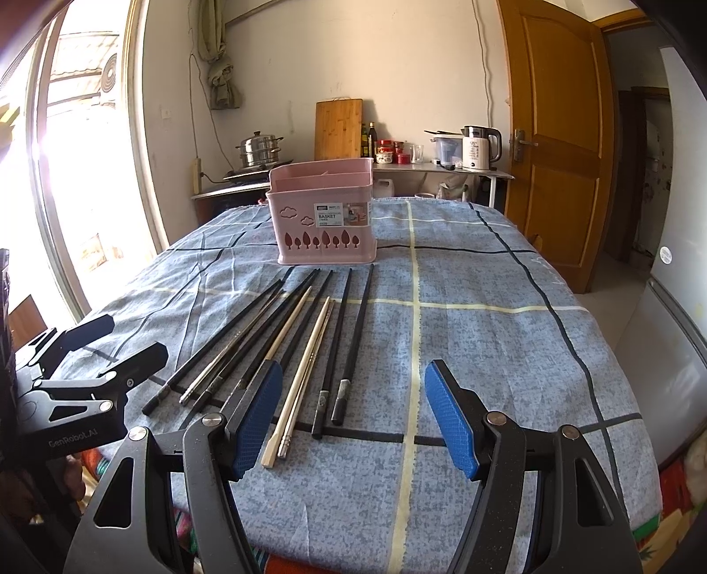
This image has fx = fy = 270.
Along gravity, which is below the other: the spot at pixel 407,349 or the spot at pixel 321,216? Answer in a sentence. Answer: The one that's lower is the spot at pixel 407,349.
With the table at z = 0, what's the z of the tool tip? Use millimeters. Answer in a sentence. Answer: To bring its tips level with the table, the hand must descend 67 millimeters.
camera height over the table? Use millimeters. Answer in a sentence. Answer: The lens's height over the table is 169 millimeters.
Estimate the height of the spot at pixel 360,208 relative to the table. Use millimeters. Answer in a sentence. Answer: Measured up from the table, the spot at pixel 360,208 is at 74 millimeters.
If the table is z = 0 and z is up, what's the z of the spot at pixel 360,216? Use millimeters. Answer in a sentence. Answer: Relative to the table, the height of the spot at pixel 360,216 is 63 millimeters.
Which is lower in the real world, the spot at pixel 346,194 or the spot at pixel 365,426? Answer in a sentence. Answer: The one that's lower is the spot at pixel 365,426.
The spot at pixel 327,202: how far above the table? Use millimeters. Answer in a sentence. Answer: Measured up from the table, the spot at pixel 327,202 is at 84 millimeters.
